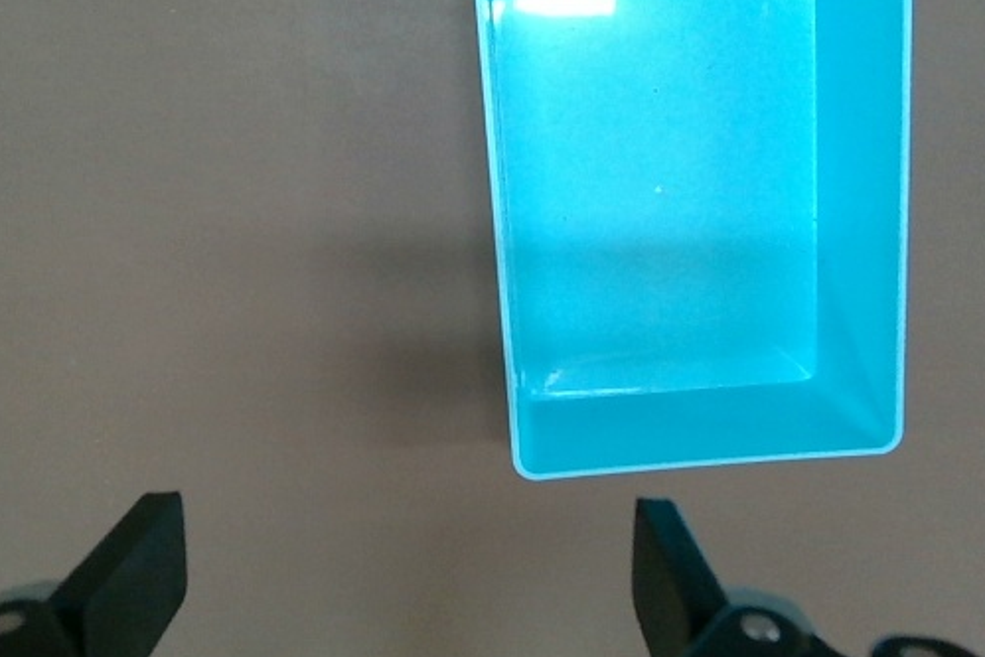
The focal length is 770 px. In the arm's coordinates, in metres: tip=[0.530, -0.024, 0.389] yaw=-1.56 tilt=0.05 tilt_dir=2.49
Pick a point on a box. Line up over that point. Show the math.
Box: pixel (855, 180)
Where the gripper would land: (461, 241)
Error right in the image ≈ 0.255 m
Error up in the image ≈ 0.045 m
Image right, in the arm's axes = (cos(yaw), sin(yaw)) = (cos(-1.56), sin(-1.56)) = (0.011, -1.000)
Image up, in the arm's axes = (-sin(yaw), cos(yaw)) = (1.000, 0.011)
Move = error right * image right + error up * image up = 0.255 * (0.011, -1.000) + 0.045 * (1.000, 0.011) = (0.048, -0.255) m
New position = tip + move = (0.530, -0.024) + (0.048, -0.255) = (0.578, -0.279) m
Distance to move = sqrt(0.048^2 + (-0.255)^2) = 0.259 m
Already lined up (within 0.02 m)? 0.259 >= 0.02, so no
